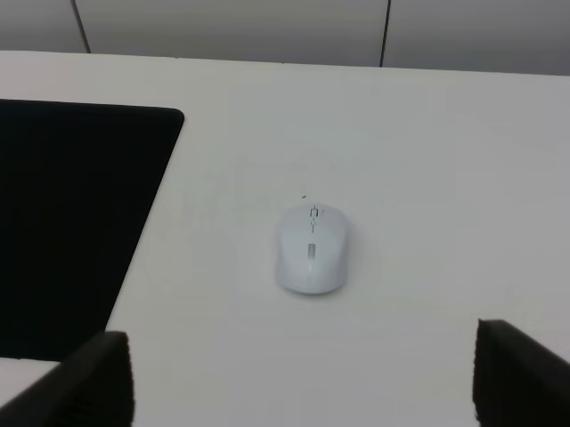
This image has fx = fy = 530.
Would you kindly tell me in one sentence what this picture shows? The picture shows a white computer mouse on a light surface beside a flat black rectangular item, with dark gripper fingers at the bottom corners.
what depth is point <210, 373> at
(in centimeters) 39.8 cm
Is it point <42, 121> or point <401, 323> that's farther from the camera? point <42, 121>
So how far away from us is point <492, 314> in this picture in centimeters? 42.1 cm
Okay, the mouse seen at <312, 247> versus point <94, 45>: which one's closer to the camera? the mouse seen at <312, 247>
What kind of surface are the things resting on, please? A plain white or light grey tabletop
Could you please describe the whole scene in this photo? A white computer mouse rests on a pale, plain surface, with a flat black rectangular item, which looks like a mat or pad, partly in view on the left. Dark, blurry gripper fingers show at the two bottom corners. Behind the far edge of the surface is a grey background with dark vertical lines.
